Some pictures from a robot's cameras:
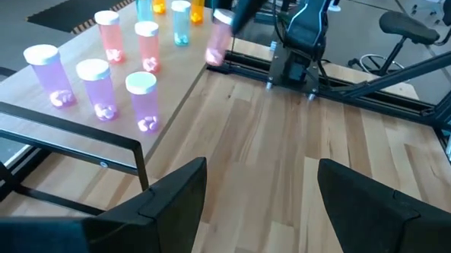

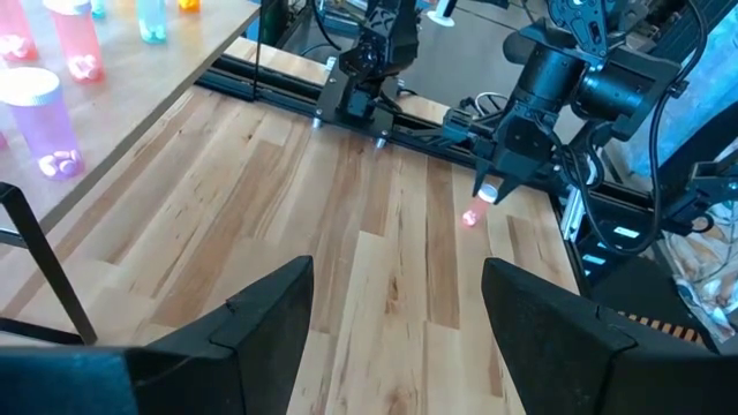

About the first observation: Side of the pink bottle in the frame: left.
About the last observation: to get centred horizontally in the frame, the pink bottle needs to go right.
